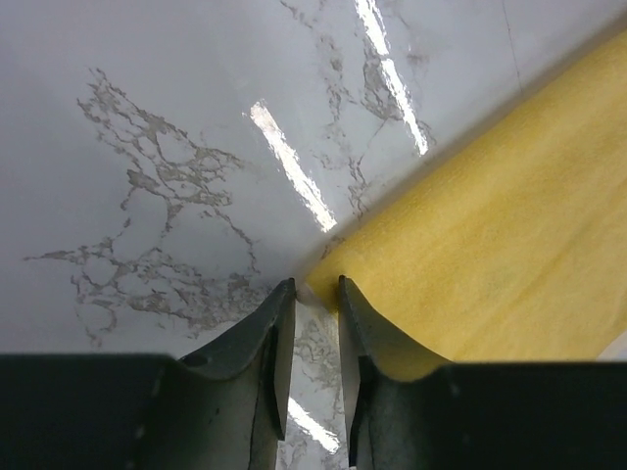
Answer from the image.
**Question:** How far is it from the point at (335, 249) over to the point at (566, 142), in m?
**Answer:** My estimate is 0.138 m.

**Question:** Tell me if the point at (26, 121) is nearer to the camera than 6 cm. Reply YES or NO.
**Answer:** NO

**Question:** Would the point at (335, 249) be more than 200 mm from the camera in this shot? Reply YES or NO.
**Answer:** NO

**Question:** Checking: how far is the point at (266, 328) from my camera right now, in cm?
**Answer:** Looks like 9.4 cm.

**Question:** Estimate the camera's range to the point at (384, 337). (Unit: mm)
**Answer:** The depth is 89 mm.

